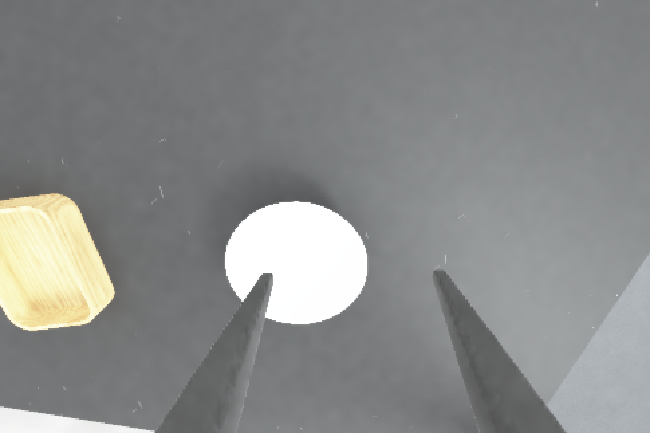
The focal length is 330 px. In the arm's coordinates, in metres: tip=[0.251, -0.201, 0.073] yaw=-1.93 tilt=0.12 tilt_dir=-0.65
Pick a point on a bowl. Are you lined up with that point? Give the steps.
Bowl: at (298, 260)
Where the gripper would land: (345, 181)
Gap right in the image ~ -0.048 m
Gap up in the image ~ -0.079 m
Image right, in the arm's axes = (cos(yaw), sin(yaw)) = (cos(-1.93), sin(-1.93)) = (-0.352, -0.936)
Image up, in the arm's axes = (-sin(yaw), cos(yaw)) = (0.936, -0.352)
Move = gap right * image right + gap up * image up = -0.048 * (-0.352, -0.936) + (-0.079) * (0.936, -0.352) = (-0.057, 0.073) m
Target = tip + move = (0.251, -0.201) + (-0.057, 0.073) = (0.194, -0.128) m
Length of the move = sqrt((-0.057)**2 + 0.073**2) = 0.093 m
Lined up (within 0.02 m)? 0.093 >= 0.02, so no
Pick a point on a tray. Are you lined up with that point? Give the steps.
Tray: at (43, 267)
Where the gripper would land: (345, 181)
Gap right in the image ~ -0.295 m
Gap up in the image ~ -0.076 m
Image right, in the arm's axes = (cos(yaw), sin(yaw)) = (cos(-1.93), sin(-1.93)) = (-0.352, -0.936)
Image up, in the arm's axes = (-sin(yaw), cos(yaw)) = (0.936, -0.352)
Move = gap right * image right + gap up * image up = -0.295 * (-0.352, -0.936) + (-0.076) * (0.936, -0.352) = (0.033, 0.303) m
Target = tip + move = (0.251, -0.201) + (0.033, 0.303) = (0.284, 0.102) m
Length of the move = sqrt(0.033**2 + 0.303**2) = 0.305 m
Lined up (within 0.02 m)? 0.305 >= 0.02, so no
